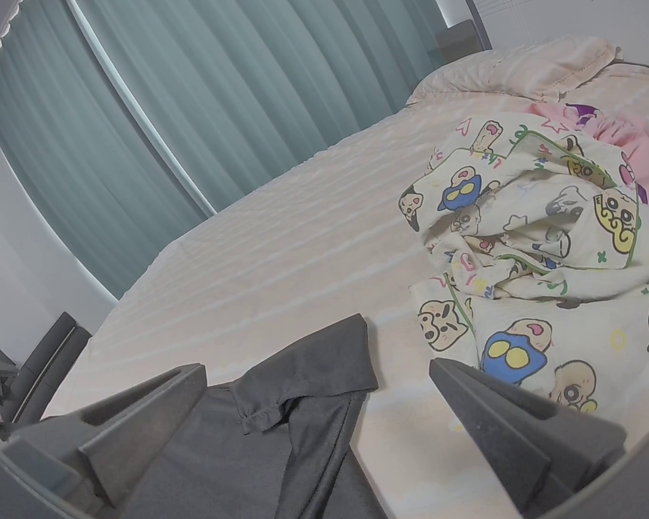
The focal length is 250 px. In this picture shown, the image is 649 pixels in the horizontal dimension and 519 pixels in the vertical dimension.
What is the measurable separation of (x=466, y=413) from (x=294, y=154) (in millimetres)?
1458

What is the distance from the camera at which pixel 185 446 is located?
0.212 meters

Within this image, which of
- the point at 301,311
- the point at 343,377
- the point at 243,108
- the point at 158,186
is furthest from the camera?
the point at 158,186

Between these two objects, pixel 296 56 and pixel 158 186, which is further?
pixel 158 186

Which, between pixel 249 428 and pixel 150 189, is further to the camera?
pixel 150 189

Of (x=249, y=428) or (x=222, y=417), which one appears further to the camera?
(x=222, y=417)

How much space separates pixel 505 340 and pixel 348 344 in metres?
0.120

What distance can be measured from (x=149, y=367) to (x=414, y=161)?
662 mm

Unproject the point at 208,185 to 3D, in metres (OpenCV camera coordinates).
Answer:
(-0.736, -0.468, 1.425)

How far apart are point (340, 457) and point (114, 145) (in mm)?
1969

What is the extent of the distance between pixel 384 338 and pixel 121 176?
1.946m

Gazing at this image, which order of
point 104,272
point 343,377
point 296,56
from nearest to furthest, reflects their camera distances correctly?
1. point 343,377
2. point 296,56
3. point 104,272

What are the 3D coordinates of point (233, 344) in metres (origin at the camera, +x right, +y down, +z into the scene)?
(-0.126, 0.120, 0.322)

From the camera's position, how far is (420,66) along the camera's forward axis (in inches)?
43.11

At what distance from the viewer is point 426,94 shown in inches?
32.05

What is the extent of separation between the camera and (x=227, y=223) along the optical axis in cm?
87.9

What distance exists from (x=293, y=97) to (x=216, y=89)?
439 mm

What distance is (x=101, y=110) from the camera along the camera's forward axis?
1.050 metres

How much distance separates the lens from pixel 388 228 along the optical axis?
0.347m

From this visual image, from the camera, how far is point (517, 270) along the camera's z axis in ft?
0.504

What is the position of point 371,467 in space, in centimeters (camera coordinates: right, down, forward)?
(3.5, 14.6, 14.3)

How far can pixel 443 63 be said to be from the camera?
105.0cm

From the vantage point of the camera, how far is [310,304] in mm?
309
